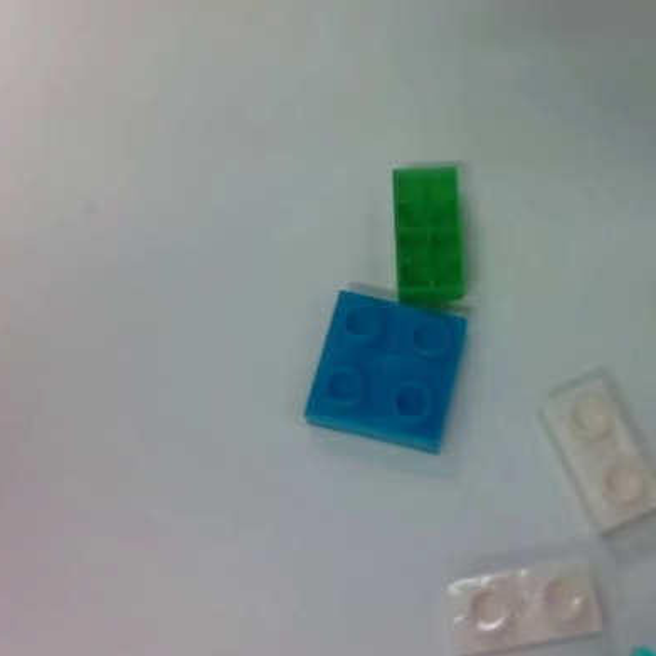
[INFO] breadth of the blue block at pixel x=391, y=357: 3 centimetres
